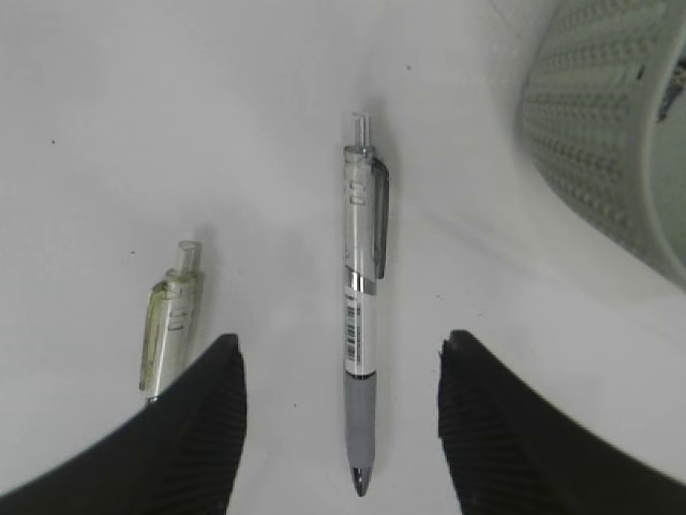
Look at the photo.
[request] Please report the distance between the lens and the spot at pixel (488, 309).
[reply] 20.3 centimeters.
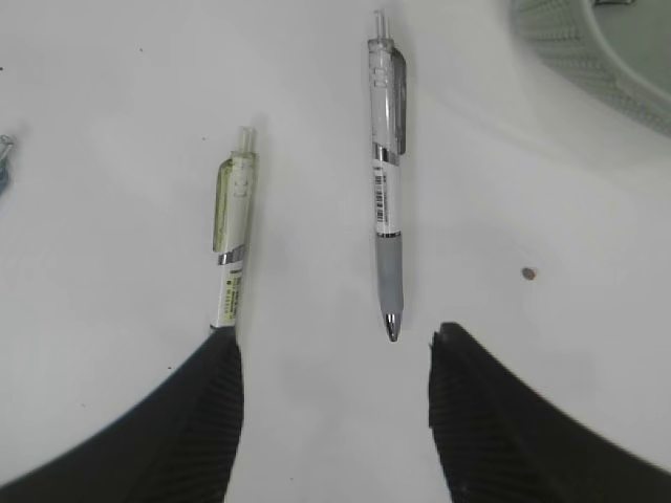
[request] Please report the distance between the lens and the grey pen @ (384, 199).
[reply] 22.8 centimeters.
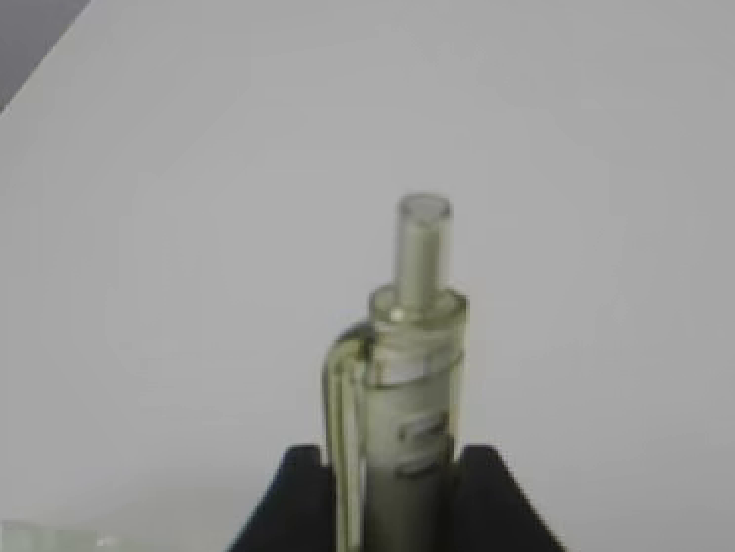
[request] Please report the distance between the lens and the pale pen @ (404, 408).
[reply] 10.4 centimeters.
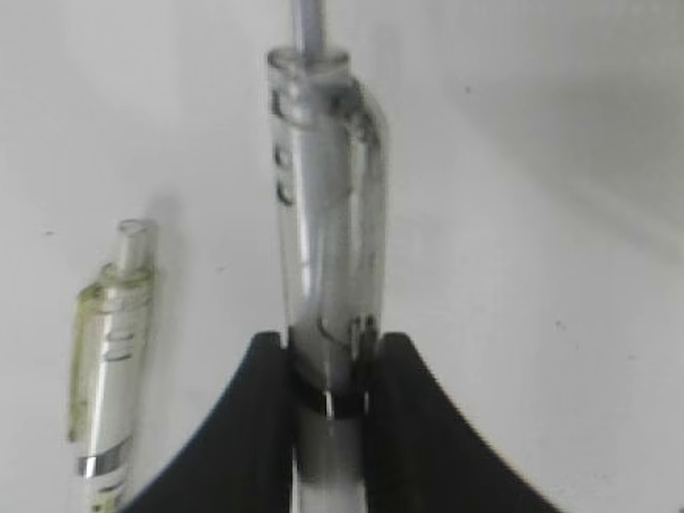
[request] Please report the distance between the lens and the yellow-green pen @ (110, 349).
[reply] 16.6 centimeters.
